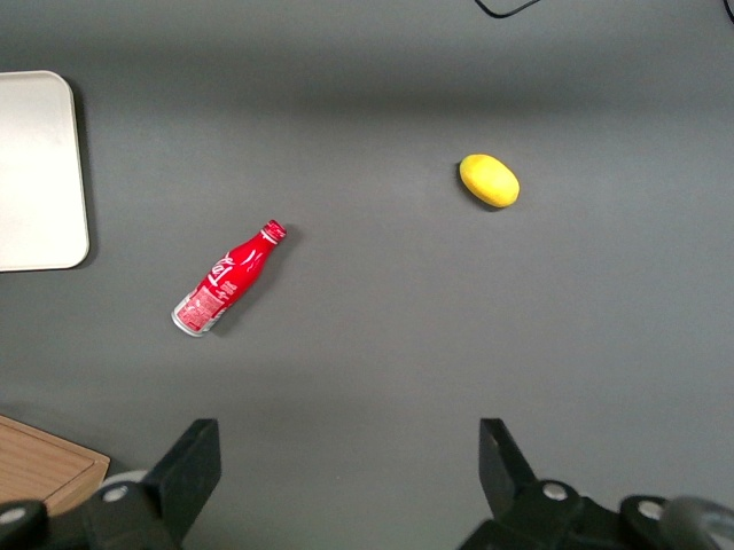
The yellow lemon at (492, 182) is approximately 47 mm in width.
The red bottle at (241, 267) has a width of 45 mm.
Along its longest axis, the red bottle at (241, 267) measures 179 mm.
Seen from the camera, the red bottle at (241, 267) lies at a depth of 543 mm.
